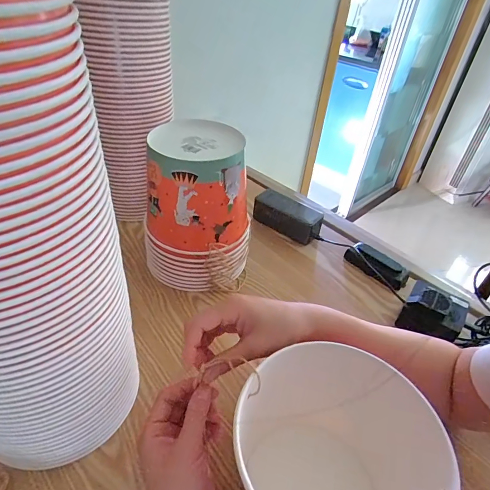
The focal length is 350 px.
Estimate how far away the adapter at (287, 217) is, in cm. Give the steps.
Endpoints: (254, 200), (319, 233)
Physical size ≈ 13.7 cm
Size in pixels = √((319 - 254)² + (233 - 200)²) = 73 px
Depth = focal length × physical size / size in pixels = 350 × 13.7 / 73 = 65.7 cm
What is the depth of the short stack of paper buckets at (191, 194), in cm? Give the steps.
Endpoints: (195, 119), (194, 292)
Physical size ≈ 25.7 cm
Size in pixels = √((195 - 194)² + (292 - 119)²) = 173 px
Depth = focal length × physical size / size in pixels = 350 × 25.7 / 173 = 52.0 cm
